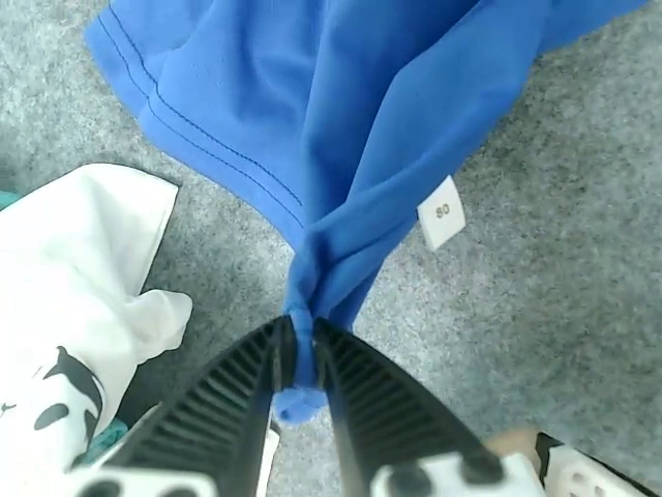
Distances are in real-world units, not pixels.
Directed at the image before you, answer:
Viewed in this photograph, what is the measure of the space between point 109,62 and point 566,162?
0.659 ft

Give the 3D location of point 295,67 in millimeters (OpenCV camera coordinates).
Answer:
(-13, -68, 177)

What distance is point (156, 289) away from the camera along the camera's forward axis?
219mm

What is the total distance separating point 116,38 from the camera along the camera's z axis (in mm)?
203

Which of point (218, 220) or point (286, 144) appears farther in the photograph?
point (218, 220)

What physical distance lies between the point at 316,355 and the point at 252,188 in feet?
0.299

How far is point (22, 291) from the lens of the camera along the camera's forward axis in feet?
0.541

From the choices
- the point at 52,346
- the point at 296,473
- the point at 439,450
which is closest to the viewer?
the point at 439,450

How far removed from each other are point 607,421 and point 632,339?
4.0 cm

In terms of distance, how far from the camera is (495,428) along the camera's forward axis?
0.713 ft

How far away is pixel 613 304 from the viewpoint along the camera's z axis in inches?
7.94

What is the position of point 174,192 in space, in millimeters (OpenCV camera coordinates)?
(-72, -27, 218)

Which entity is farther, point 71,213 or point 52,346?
point 71,213

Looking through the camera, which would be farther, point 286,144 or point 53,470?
point 286,144

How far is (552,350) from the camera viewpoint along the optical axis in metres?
0.209

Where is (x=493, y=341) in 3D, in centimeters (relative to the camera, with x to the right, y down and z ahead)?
(7.4, 4.2, 21.2)

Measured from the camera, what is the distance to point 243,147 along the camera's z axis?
0.187m

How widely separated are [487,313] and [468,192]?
5.5cm

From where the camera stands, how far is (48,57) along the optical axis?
0.713 feet

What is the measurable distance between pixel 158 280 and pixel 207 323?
32 millimetres

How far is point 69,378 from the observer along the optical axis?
0.165m

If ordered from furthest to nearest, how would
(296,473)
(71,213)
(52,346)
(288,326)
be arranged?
(296,473) → (71,213) → (52,346) → (288,326)

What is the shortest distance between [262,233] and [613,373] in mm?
169
